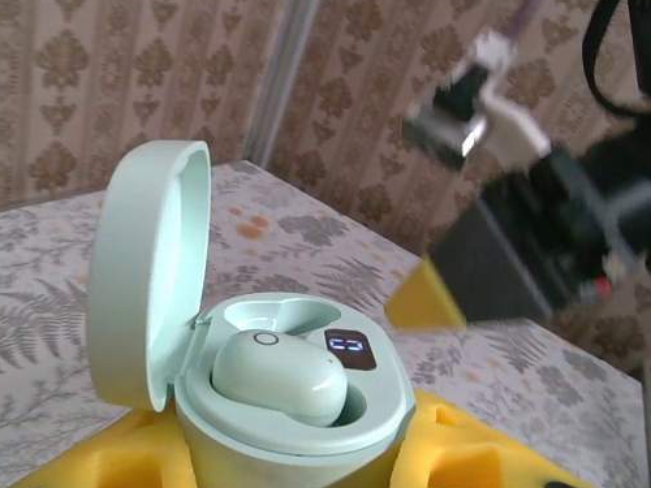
Drawing a vertical divider line midway between the lid seen at (x=146, y=275) and the seated earbud seen at (x=288, y=375), which side of it is the seated earbud seen at (x=288, y=375) on, left or right? Format: JSON
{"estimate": "right"}
Does a rightward nudge carry the lid seen at (x=146, y=275) away from the centre or toward the centre of the image? Format: JSON
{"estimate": "toward the centre"}
Using screen coordinates where y increases downward, is the dy needed to move a cursor from the lid seen at (x=146, y=275) to the seated earbud seen at (x=288, y=375) positive or negative? Format: JSON
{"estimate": "positive"}
